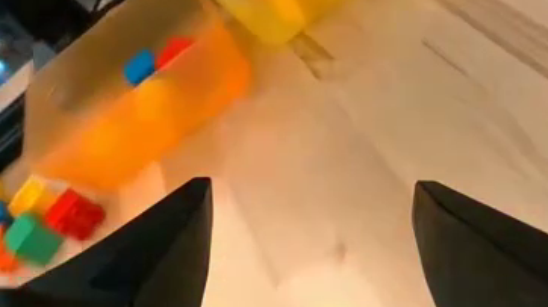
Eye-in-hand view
How do the spot at pixel x=309, y=271 and the spot at pixel x=212, y=41 compare, which is closer to the camera?
Answer:
spot at pixel x=309, y=271
Guess how far the orange bin at x=138, y=106 is from the lens. (Unit: cm)
Answer:
35.3
Relative to the camera, is the spot at pixel x=486, y=223 farther off than the spot at pixel x=282, y=0? Answer yes or no.
Answer:
No
Quick check: how far is the spot at pixel x=282, y=0 from the orange bin at x=138, y=106 in cm?
Answer:
13.1
